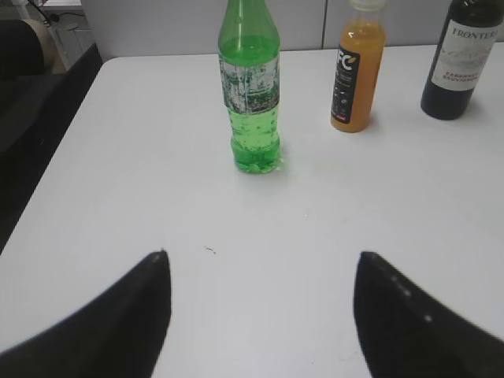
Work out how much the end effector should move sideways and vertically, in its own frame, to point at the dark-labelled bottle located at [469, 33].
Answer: Right: 22.6 cm, up: 7.2 cm.
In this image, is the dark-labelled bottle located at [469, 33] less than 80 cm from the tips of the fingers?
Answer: Yes.
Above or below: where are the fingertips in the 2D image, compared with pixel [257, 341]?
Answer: Above.
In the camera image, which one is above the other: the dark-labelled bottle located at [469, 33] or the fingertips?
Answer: The dark-labelled bottle located at [469, 33].
